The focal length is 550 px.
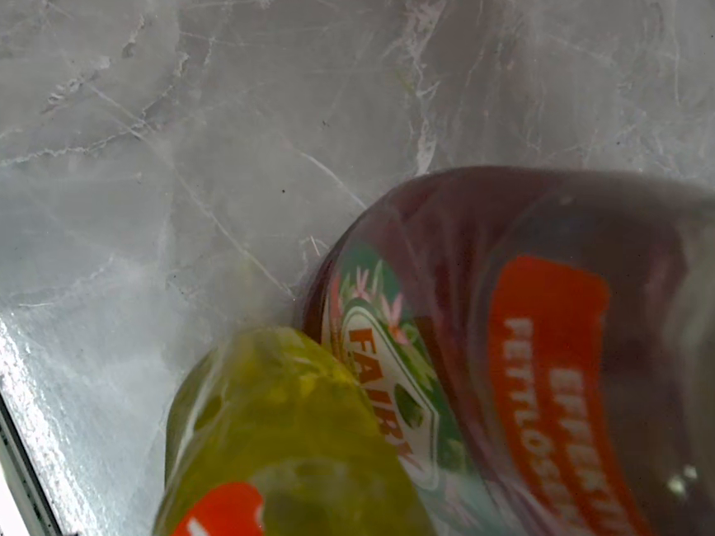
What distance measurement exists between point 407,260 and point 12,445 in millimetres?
178

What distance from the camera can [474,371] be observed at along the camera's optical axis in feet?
0.300

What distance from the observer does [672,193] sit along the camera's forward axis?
0.081 metres

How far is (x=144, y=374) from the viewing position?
21.0cm

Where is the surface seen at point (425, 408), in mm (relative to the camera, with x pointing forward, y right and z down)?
(111, 12, 25)

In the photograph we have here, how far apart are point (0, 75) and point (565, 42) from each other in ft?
0.828

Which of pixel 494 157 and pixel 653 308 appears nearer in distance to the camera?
pixel 653 308

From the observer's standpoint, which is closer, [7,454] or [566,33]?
[7,454]

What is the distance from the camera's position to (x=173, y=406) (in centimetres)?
20.8

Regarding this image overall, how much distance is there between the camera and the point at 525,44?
0.892ft

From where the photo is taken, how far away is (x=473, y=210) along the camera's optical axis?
102 mm

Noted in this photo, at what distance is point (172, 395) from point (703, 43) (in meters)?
0.282

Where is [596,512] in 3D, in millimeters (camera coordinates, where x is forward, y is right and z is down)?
(77, 28, 28)

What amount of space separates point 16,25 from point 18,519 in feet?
0.628

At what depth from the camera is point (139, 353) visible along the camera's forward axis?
0.211 meters

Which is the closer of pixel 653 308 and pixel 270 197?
pixel 653 308

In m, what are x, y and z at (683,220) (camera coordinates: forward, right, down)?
(0.073, 0.036, -0.005)

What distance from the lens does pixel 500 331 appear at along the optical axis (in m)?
0.086

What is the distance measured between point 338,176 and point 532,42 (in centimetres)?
10.9

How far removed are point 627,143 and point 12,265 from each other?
0.271 m

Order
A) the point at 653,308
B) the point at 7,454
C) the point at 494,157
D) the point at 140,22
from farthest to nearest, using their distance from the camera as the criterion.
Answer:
the point at 494,157, the point at 140,22, the point at 7,454, the point at 653,308

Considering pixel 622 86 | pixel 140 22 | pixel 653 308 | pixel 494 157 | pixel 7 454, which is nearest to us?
pixel 653 308

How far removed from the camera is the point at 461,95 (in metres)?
0.261
